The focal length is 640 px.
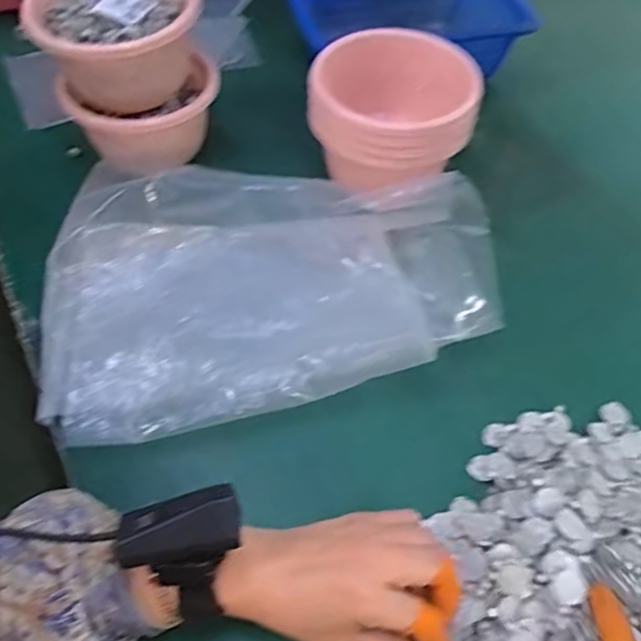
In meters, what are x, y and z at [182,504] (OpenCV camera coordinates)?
(-0.078, 0.104, 0.362)

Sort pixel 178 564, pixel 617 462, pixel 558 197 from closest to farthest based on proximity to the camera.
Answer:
pixel 178 564
pixel 617 462
pixel 558 197

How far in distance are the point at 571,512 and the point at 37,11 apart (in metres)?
0.59

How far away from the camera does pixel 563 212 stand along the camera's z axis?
2.191 ft

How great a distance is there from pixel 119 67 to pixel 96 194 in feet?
0.36

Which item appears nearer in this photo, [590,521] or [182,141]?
[590,521]

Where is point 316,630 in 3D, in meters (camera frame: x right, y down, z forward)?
(-0.002, 0.181, 0.372)

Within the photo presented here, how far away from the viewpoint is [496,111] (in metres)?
0.74

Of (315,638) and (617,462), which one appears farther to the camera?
(617,462)

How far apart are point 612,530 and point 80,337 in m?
0.42

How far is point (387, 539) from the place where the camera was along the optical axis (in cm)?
38.4

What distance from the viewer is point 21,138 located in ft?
2.12

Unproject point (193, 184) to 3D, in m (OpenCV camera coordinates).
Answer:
(-0.110, -0.118, 0.553)

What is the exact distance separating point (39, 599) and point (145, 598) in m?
0.06

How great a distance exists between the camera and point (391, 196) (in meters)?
0.54

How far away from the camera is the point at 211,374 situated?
49.6cm

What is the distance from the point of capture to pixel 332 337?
0.49 m

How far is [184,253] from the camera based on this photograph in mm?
577

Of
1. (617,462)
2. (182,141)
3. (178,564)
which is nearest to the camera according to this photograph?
(178,564)

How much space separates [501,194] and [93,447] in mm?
456

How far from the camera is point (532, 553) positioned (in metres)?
0.42

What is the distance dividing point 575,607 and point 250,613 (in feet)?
0.66

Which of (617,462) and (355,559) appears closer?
(355,559)
